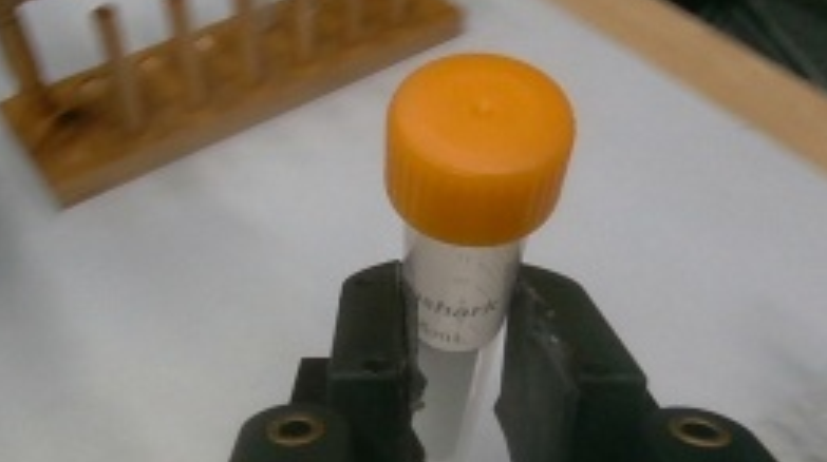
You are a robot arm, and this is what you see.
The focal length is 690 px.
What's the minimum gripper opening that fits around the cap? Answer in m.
0.019 m
